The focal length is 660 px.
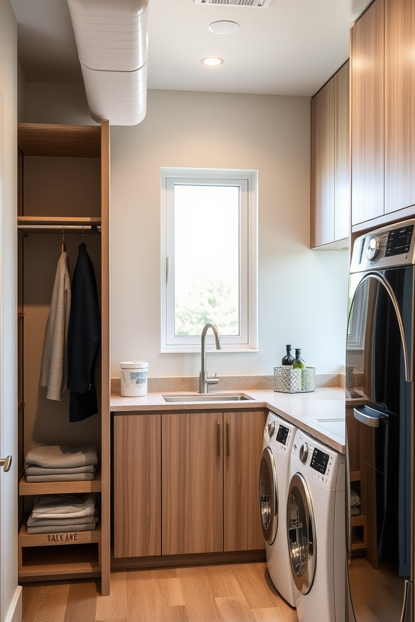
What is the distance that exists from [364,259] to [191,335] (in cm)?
194

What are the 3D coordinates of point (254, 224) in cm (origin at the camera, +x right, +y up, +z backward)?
(29, 53, -405)

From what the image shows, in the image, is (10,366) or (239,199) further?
(239,199)

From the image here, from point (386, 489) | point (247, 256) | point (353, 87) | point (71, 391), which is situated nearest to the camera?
point (386, 489)

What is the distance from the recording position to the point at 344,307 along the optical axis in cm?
408

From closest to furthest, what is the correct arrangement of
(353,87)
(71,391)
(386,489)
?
(386,489) < (353,87) < (71,391)

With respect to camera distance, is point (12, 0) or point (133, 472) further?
point (133, 472)

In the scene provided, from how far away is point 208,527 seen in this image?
345 cm

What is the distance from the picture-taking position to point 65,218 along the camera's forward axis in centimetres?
327

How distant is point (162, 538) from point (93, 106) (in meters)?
2.18

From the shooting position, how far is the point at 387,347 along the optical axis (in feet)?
6.52

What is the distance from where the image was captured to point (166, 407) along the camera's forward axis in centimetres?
337

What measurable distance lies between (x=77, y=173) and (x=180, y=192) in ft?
2.07

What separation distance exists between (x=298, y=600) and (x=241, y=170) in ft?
7.94

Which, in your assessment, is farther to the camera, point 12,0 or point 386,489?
point 12,0

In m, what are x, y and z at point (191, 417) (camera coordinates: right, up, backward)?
(-0.08, -0.55, -3.41)

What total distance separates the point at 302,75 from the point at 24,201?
1.69m

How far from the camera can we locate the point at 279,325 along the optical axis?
4022 millimetres

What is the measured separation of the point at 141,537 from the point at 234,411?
798 millimetres

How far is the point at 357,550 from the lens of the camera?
7.14ft

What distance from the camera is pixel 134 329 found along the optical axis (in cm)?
386

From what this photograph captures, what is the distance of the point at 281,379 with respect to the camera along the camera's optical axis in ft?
12.6

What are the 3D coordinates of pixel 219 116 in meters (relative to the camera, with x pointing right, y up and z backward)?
(0.07, 1.17, -3.95)
